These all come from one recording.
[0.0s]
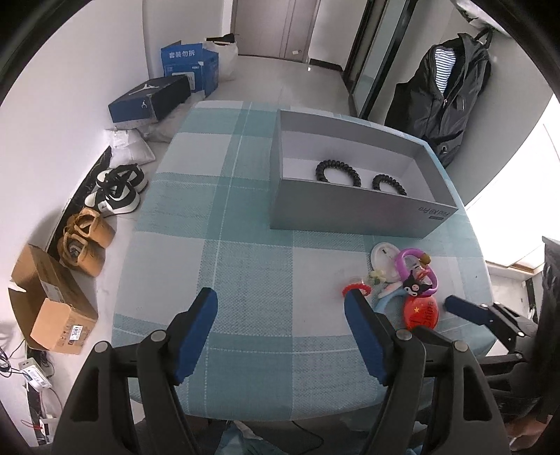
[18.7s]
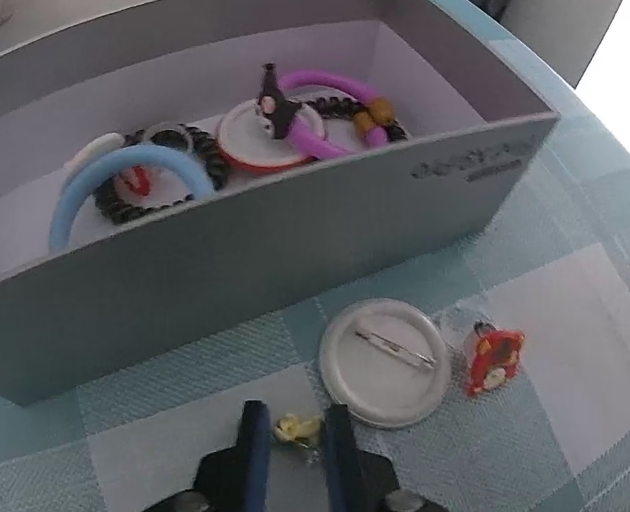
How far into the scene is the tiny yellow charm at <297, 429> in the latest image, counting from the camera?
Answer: 11.7 centimeters.
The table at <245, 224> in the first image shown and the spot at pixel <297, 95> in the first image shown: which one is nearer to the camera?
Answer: The table at <245, 224> in the first image shown.
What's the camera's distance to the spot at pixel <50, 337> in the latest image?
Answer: 9.0 centimeters.
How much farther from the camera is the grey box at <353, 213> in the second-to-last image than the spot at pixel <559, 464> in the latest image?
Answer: 4.8 centimeters.
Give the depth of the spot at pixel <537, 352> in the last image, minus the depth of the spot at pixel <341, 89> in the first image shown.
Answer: -132.6 centimeters.
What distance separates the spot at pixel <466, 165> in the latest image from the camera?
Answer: 11.6 centimeters.
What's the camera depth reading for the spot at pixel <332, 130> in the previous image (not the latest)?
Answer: 20.1 centimeters.
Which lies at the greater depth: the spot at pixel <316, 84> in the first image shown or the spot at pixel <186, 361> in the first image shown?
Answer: The spot at pixel <316, 84> in the first image shown.
